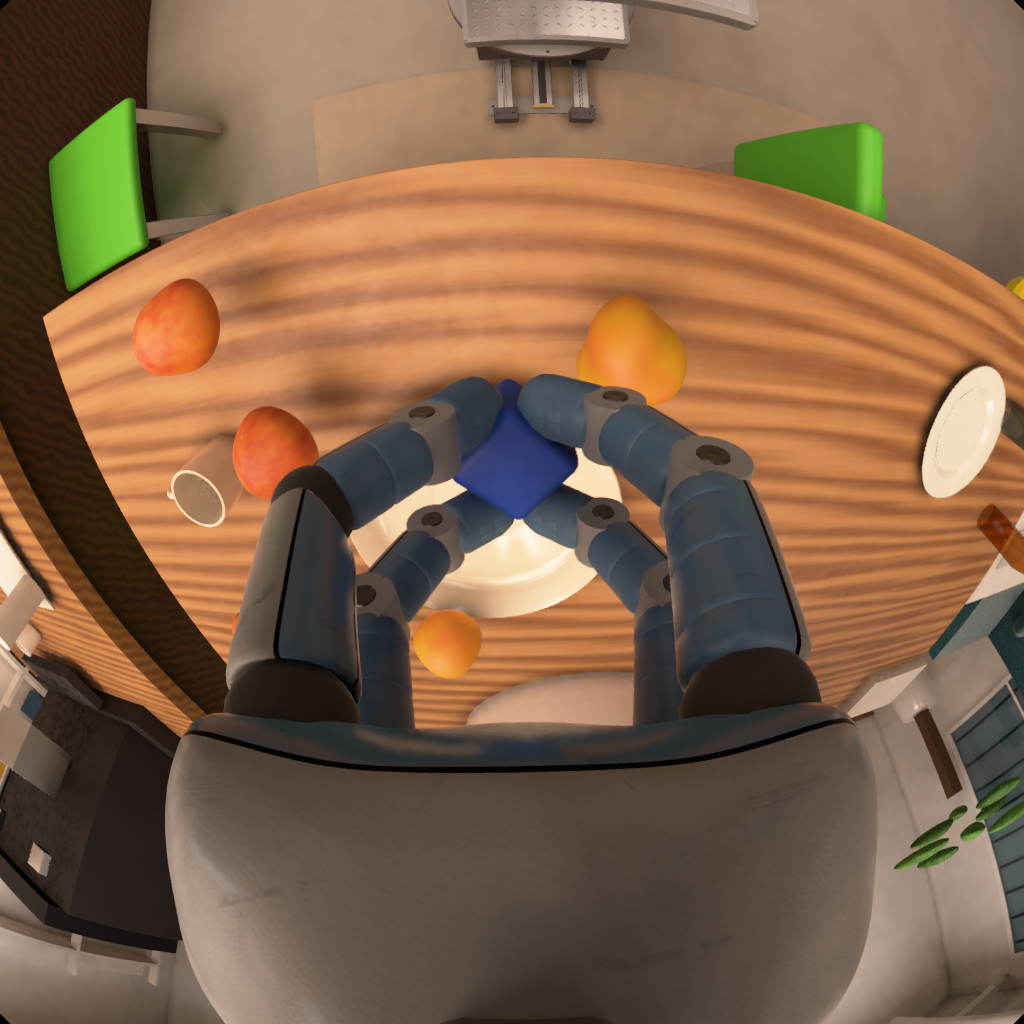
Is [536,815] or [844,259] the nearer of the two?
[536,815]

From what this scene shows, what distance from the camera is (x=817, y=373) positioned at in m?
0.419

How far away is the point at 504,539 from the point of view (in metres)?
0.564

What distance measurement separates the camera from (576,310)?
395mm

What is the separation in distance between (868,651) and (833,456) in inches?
29.67

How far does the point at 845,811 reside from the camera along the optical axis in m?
0.023

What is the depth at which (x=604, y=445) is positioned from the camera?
0.328 ft

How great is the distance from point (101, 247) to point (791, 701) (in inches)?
56.89

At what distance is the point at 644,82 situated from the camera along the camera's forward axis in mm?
786

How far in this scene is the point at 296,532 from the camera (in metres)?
0.065

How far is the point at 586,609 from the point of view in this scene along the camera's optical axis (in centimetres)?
66.5

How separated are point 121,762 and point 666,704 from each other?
82.37 inches

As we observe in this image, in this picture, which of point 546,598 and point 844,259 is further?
point 546,598

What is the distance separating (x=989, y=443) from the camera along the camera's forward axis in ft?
1.422

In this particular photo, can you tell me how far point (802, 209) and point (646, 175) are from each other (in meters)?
0.181

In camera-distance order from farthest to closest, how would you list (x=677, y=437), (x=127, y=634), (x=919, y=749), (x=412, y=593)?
1. (x=919, y=749)
2. (x=127, y=634)
3. (x=412, y=593)
4. (x=677, y=437)

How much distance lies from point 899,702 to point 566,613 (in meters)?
4.151

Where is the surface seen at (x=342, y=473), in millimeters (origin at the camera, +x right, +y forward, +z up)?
(-34, 83, 8)

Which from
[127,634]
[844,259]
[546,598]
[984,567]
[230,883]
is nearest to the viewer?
[230,883]

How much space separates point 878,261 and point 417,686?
1.036 m

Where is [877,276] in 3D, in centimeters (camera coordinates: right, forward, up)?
(44.1, 33.2, 28.4)

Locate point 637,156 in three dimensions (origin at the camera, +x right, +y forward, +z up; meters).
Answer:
(0.376, 0.948, 1.065)

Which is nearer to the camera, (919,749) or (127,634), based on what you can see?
(127,634)
